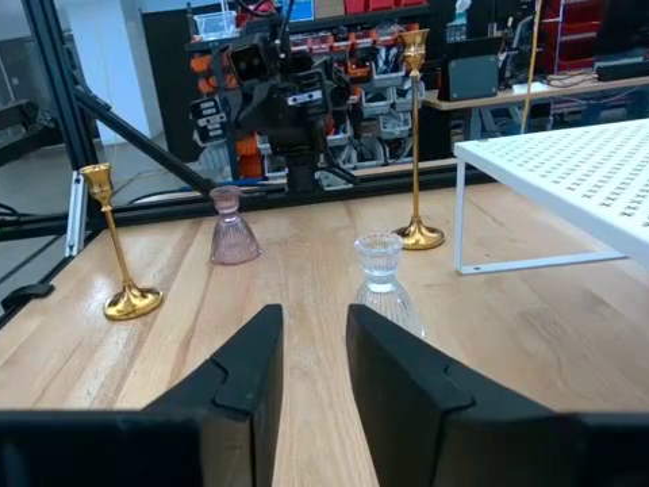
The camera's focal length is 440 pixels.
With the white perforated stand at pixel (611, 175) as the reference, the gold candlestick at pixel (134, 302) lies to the left in the picture.
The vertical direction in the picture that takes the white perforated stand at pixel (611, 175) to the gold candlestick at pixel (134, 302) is down.
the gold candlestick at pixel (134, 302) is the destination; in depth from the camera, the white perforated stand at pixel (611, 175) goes farther
